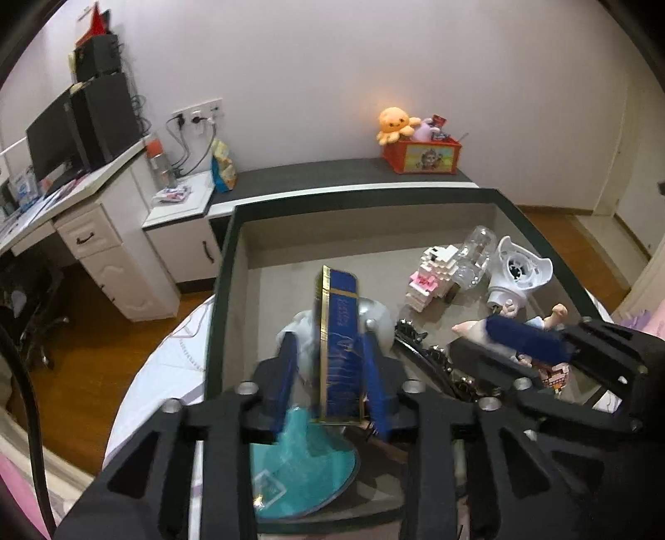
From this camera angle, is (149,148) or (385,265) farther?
(149,148)

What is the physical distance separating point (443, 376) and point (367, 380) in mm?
80

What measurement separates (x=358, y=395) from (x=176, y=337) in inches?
6.38

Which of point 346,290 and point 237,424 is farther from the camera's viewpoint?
point 346,290

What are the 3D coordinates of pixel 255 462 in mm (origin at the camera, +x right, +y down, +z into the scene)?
(-33, 89, 93)

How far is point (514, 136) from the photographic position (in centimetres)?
107.8

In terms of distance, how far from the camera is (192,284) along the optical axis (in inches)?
42.31

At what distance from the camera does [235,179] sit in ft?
3.436

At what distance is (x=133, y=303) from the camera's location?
89.6 cm

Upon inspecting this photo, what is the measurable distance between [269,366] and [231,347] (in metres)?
0.064

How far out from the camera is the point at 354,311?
0.407ft

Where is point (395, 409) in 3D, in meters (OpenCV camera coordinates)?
(0.021, 0.041, 0.068)

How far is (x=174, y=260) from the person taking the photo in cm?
95.8

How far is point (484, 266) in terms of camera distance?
0.580 ft

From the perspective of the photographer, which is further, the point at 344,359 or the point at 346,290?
the point at 346,290

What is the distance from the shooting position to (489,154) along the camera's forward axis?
1.172 metres

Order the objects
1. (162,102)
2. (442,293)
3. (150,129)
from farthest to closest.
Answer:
(150,129) > (162,102) > (442,293)

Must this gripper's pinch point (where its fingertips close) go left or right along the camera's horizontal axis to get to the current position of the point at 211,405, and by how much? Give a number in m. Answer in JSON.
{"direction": "left", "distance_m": 0.037}

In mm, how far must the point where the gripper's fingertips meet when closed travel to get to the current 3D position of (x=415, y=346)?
63

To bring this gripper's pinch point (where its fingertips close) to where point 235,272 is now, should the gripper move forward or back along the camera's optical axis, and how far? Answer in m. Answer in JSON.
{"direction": "forward", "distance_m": 0.052}

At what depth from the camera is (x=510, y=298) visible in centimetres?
16.1

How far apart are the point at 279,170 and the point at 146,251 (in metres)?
0.680

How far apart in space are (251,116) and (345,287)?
1.101m

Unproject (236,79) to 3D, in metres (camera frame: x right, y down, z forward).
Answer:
(-0.373, -0.801, 0.786)

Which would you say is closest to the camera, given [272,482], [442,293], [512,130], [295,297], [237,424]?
[237,424]

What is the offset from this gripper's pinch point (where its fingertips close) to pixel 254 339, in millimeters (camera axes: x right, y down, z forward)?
(-52, 13, 45)

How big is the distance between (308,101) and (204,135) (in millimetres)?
484
